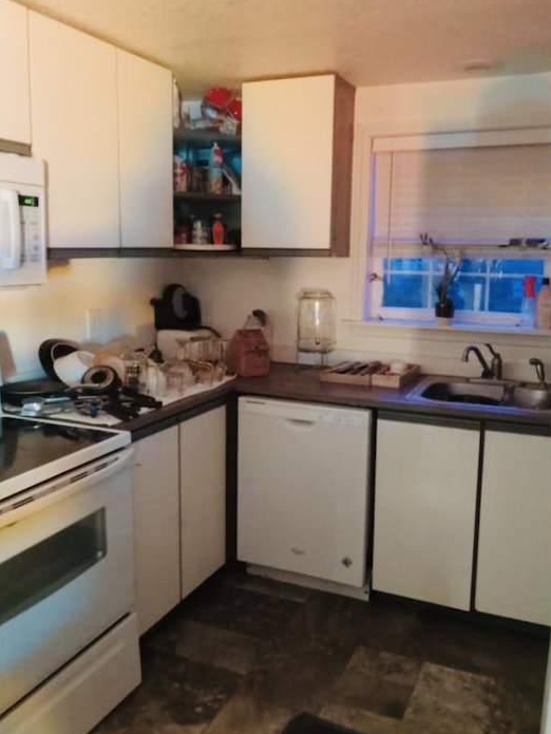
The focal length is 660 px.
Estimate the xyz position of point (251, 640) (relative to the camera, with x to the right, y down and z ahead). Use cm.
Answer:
(-9, 103, 253)

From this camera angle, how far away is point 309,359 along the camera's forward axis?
329 centimetres

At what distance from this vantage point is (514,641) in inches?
100

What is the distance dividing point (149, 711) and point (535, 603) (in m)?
1.43

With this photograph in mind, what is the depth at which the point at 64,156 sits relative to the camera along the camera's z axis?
2.28 m

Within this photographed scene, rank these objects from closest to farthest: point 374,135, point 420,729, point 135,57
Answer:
point 420,729
point 135,57
point 374,135

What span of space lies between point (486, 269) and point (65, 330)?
187 centimetres

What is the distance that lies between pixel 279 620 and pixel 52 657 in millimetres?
1035

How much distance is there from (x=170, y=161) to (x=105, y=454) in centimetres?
142

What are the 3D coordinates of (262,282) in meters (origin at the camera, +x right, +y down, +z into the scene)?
(-0.07, -0.43, 3.34)

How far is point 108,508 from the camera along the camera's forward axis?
206 centimetres

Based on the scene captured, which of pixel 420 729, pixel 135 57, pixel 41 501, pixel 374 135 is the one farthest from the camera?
pixel 374 135

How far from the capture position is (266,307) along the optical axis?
3.35 meters

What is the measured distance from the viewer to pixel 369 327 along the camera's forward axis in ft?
10.4

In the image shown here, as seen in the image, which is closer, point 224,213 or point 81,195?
point 81,195

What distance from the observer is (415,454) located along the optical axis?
8.44ft

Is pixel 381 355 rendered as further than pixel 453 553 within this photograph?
Yes

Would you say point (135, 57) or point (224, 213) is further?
point (224, 213)

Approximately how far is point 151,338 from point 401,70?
1.67 metres

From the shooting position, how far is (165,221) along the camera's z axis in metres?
2.85

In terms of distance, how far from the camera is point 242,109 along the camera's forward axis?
2.95 meters

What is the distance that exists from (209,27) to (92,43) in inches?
17.3

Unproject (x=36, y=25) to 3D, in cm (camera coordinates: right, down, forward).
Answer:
(-77, -109, 211)
